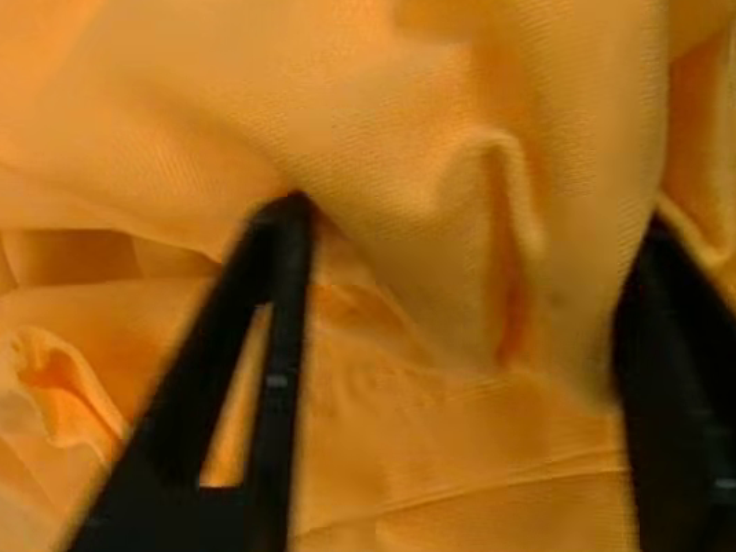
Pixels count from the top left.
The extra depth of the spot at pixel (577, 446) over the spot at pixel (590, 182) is 36 mm.
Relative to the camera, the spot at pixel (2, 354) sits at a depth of 162 mm.
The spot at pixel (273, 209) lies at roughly 123 mm from the camera.
